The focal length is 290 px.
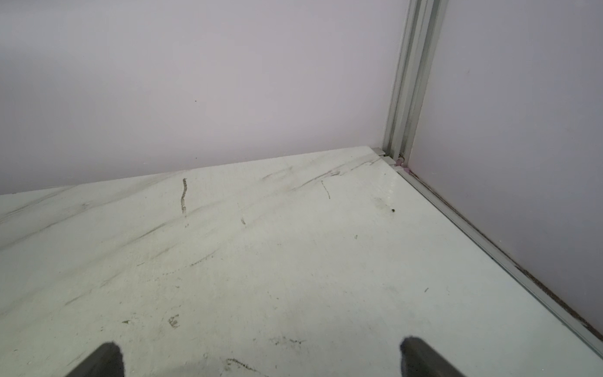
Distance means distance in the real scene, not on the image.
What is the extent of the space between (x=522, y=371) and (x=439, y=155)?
27.7 centimetres

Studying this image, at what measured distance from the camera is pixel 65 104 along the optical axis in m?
0.321

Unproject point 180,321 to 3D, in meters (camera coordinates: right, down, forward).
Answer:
(-0.095, 0.096, 0.215)

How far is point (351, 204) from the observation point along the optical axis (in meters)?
0.349

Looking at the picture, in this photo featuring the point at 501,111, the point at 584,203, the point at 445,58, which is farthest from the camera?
the point at 445,58

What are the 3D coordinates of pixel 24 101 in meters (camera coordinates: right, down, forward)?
(-0.335, -0.097, 0.304)

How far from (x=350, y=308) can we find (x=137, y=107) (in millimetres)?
332

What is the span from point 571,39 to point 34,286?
502 millimetres

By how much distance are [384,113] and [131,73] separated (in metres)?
0.365

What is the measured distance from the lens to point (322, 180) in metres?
0.389

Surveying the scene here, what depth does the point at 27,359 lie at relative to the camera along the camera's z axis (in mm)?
178

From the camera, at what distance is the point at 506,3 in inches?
12.89

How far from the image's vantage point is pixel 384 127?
0.494 metres

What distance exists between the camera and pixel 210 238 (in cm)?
28.9

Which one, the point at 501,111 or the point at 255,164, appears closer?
the point at 501,111

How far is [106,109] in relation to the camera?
340 millimetres

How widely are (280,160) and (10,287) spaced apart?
0.325 metres

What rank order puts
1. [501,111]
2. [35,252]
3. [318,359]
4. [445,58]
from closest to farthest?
[318,359] → [35,252] → [501,111] → [445,58]

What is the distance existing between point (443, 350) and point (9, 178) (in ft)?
1.696

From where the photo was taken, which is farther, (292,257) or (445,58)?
(445,58)

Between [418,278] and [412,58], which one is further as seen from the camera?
[412,58]

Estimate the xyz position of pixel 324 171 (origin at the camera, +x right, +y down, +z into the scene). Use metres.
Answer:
(0.027, -0.021, 0.405)

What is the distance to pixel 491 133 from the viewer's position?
365mm
